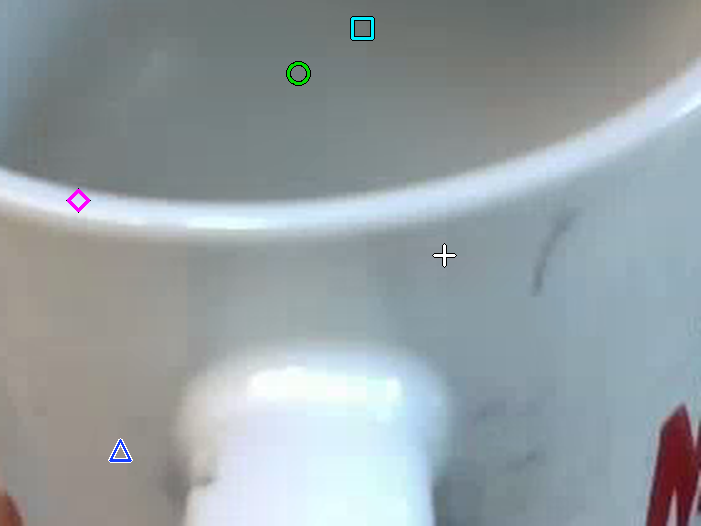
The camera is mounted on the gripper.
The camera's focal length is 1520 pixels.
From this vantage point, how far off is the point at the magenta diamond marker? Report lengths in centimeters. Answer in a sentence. It's roughly 9.6cm from the lens.
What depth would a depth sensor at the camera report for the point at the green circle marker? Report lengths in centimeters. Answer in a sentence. The depth is 17.0cm.
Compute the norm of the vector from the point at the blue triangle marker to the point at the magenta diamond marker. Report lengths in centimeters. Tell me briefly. About 2.2cm, straight-line.
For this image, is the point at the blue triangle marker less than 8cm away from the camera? No
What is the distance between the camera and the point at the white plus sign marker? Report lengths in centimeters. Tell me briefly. Maybe 9.6cm.
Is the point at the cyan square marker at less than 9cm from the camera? No
